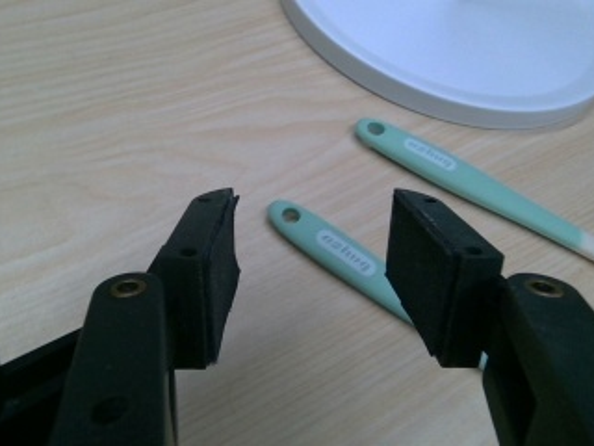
Prompt: Tell me how far into the scene the mint-green plastic utensil handle located at (411,153) sits, measured from the camera. I need it in centimeters.
Response: approximately 17 centimetres

Prompt: I'm curious how long the mint-green plastic utensil handle located at (411,153) is. I need it in centimeters.
Response: approximately 11 centimetres

